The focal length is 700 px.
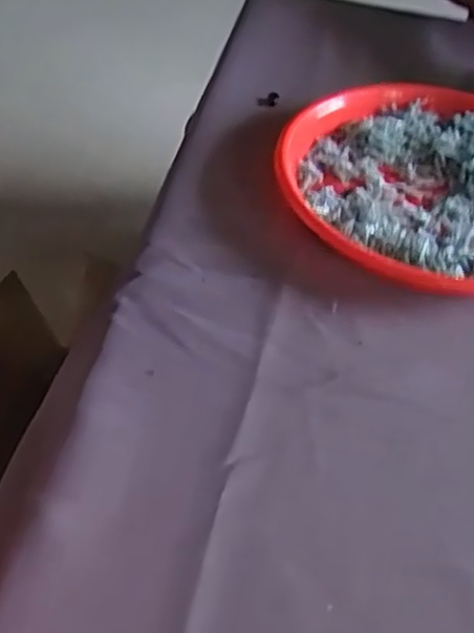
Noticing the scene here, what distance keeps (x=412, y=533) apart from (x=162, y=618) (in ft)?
0.41

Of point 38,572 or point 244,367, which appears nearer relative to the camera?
point 38,572

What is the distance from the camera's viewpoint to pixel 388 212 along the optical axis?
19.27 inches

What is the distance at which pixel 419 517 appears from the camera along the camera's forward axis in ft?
1.14

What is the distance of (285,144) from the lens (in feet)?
1.71

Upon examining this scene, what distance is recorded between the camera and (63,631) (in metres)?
0.31

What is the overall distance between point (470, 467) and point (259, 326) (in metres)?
0.15

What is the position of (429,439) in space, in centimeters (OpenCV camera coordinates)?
(10.5, 6.7, 37.8)

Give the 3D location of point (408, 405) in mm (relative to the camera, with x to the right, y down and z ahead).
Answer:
(98, 51, 394)

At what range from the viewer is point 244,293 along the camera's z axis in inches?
17.83

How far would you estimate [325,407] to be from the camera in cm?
39.7

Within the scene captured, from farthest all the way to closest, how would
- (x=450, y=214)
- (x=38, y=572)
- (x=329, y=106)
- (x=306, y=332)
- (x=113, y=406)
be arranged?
1. (x=329, y=106)
2. (x=450, y=214)
3. (x=306, y=332)
4. (x=113, y=406)
5. (x=38, y=572)

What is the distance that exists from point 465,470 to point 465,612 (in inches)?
2.90

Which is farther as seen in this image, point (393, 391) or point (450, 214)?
point (450, 214)

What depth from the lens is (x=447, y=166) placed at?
0.53 metres

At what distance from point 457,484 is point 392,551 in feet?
0.17

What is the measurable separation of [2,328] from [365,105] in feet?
1.32

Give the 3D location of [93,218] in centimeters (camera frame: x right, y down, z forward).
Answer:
(-25.0, -17.1, 124.9)

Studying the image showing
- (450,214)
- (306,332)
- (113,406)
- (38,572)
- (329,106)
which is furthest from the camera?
(329,106)

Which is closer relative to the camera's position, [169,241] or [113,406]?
[113,406]

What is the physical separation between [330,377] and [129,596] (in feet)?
0.54

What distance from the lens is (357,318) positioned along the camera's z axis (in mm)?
443

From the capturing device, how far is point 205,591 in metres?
0.32
